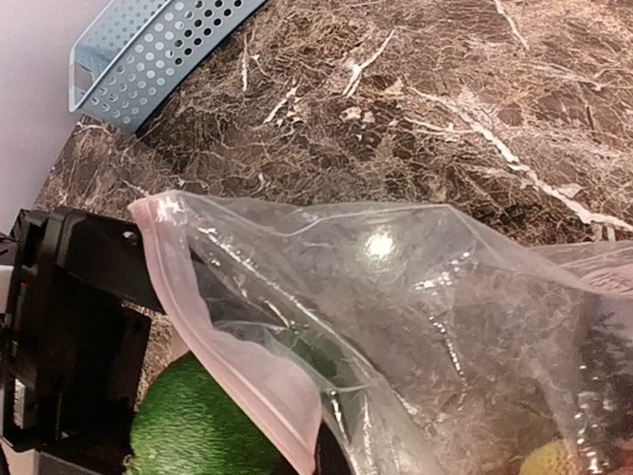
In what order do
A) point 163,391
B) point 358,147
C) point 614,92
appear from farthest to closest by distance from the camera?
1. point 358,147
2. point 614,92
3. point 163,391

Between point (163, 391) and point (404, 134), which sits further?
point (404, 134)

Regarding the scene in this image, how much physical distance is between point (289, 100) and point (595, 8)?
0.249m

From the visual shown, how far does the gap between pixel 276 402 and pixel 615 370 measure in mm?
161

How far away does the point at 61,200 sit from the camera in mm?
490

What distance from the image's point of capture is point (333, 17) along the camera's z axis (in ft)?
1.066

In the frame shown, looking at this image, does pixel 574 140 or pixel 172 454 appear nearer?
pixel 172 454

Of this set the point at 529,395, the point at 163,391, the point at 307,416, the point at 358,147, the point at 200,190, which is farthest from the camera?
the point at 200,190

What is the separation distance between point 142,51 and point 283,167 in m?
0.218

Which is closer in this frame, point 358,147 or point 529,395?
point 529,395

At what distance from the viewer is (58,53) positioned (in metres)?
0.522

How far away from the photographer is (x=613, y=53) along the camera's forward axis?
191mm

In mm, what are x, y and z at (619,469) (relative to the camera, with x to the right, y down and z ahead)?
(138, 106, 126)

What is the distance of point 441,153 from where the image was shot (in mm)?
233

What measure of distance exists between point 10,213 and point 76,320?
25.72 inches

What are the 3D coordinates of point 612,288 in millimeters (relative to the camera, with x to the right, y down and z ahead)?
(144, 25, 159)

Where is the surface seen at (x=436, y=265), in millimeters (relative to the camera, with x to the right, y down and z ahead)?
(62, 15, 202)

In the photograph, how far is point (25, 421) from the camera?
0.379 ft

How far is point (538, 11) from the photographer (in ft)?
0.742

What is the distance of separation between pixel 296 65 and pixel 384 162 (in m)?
0.138

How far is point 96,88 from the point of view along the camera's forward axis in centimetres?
35.6

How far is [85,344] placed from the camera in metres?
0.133

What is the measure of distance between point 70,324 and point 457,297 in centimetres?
17.2
